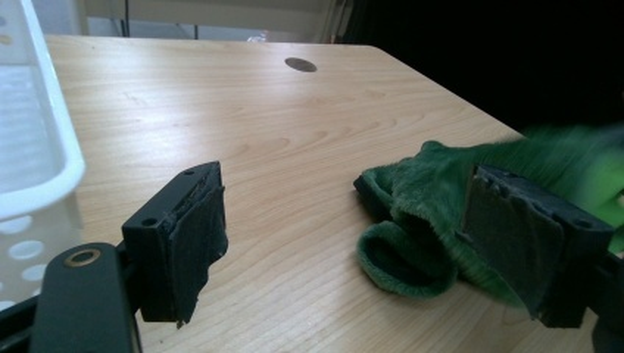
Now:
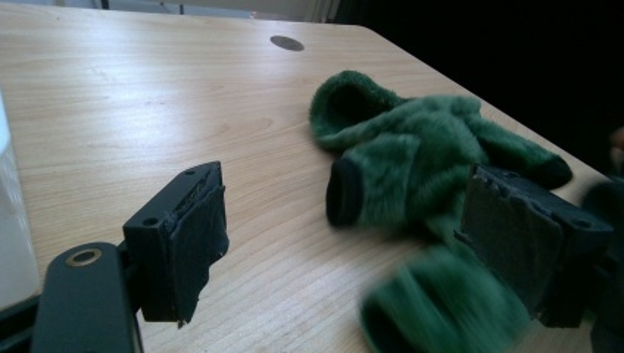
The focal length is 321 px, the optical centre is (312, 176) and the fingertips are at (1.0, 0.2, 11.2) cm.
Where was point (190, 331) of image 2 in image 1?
[221, 336]
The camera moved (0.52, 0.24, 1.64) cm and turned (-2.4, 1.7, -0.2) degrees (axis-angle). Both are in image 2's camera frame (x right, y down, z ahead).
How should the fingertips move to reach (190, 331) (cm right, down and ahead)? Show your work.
Same point in image 1: (221, 336)
Lens distortion: small
Without the rotation = (221, 336) rotated by (2.4, -1.7, 0.2) degrees = (212, 321)
Disparity in x = 212 - 190 = 22 px
Pixels from centre = 212 - 312 = -100 px
Depth = (focal length * move right - pixels from centre * move ahead) / disparity = (321 * 0.52 - (-100) * 1.64) / 22 = (166.92 - (-164)) / 22 = 330.92 / 22 = 15.0 cm
Right of the camera = (x - centre x) * depth / focal length = (190 - 312) * 15.0 / 321 = -5.7 cm
Down from the camera = (y - centre y) * depth / focal length = (331 - 176) * 15.0 / 321 = 7.2 cm
Offset = (right, down, depth) - fingertips = (-5.7, 7.2, 15.0) - (1.0, 0.2, 11.2) = (-6.7, 7.0, 3.8) cm
Would the fingertips close on that exact spot? no
